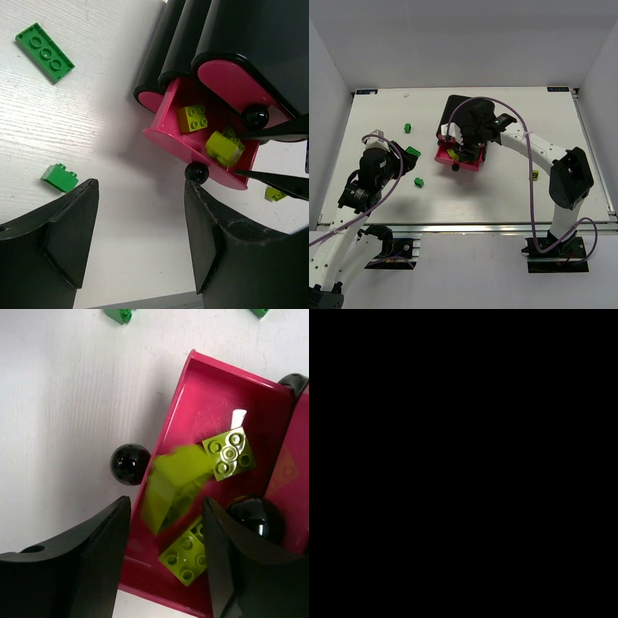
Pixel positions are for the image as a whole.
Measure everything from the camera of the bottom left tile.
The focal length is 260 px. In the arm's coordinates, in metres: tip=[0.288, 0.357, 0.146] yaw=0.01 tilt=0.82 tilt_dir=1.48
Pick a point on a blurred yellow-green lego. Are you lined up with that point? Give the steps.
Blurred yellow-green lego: pixel (171, 484)
Spot straight below the gripper: (164, 496)
Gap right in the picture: about 0.004 m
Gap up in the picture: about 0.009 m
Picture right, in the arm's axes = (cos(yaw), sin(yaw)) = (cos(0.01), sin(0.01)) = (1.000, 0.010)
Picture up, in the arm's axes = (-sin(yaw), cos(yaw)) = (-0.010, 1.000)
Move = gap right * picture right + gap up * picture up = 0.004 * (1.000, 0.010) + 0.009 * (-0.010, 1.000) = (0.004, 0.009) m
Target = tip + move = (0.288, 0.357) + (0.004, 0.009) = (0.292, 0.366) m
Length of the move = sqrt(0.004^2 + 0.009^2) = 0.010 m
Lined up (within 0.02 m)? 0.010 < 0.02, so yes
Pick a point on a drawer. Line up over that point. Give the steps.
Drawer: pixel (193, 409)
Spot straight below the gripper: (164, 496)
Gap right in the picture: about 0.024 m
Gap up in the picture: about 0.061 m
Picture right, in the arm's axes = (cos(yaw), sin(yaw)) = (cos(0.01), sin(0.01)) = (1.000, 0.010)
Picture up, in the arm's axes = (-sin(yaw), cos(yaw)) = (-0.010, 1.000)
Move = gap right * picture right + gap up * picture up = 0.024 * (1.000, 0.010) + 0.061 * (-0.010, 1.000) = (0.023, 0.061) m
Target = tip + move = (0.288, 0.357) + (0.023, 0.061) = (0.311, 0.418) m
Length of the move = sqrt(0.023^2 + 0.061^2) = 0.065 m
Already lined up (within 0.02 m)? 0.065 >= 0.02, so no
